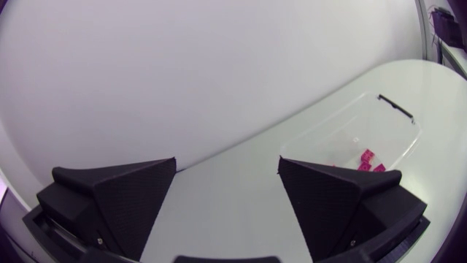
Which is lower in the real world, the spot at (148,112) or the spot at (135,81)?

The spot at (148,112)

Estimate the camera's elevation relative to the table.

0.426 m

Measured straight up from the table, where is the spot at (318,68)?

0.134 m

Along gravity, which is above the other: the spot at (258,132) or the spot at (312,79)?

The spot at (312,79)

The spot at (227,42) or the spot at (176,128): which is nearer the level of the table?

The spot at (176,128)

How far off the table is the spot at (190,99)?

0.269 m

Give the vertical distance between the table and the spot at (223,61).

0.326 m

